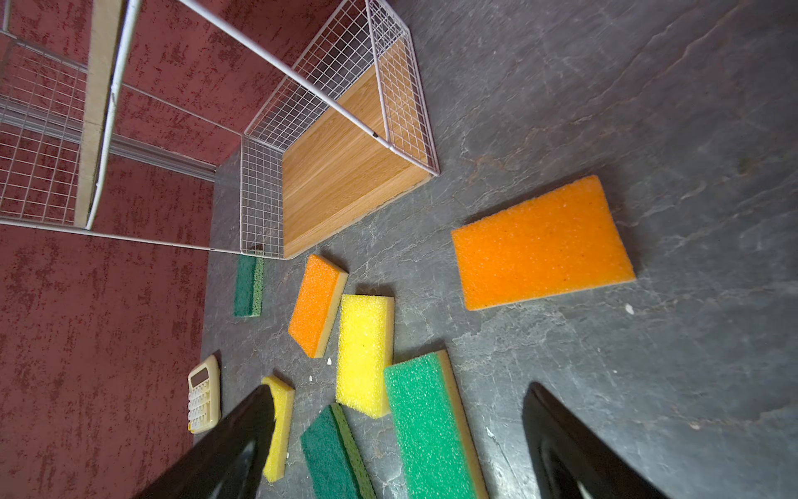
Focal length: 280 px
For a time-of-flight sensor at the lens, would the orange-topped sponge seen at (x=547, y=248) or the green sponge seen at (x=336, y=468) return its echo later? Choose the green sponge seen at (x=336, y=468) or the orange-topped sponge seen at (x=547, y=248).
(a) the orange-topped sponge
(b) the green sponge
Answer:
(b) the green sponge
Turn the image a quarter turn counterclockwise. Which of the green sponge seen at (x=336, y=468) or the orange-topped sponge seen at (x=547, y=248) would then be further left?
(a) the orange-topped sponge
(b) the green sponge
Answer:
(a) the orange-topped sponge
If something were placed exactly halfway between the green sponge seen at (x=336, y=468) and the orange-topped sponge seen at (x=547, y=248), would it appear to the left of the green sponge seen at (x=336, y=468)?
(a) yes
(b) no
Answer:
(b) no
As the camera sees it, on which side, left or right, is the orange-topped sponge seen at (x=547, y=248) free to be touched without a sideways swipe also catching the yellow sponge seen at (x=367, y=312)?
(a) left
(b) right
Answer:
(b) right
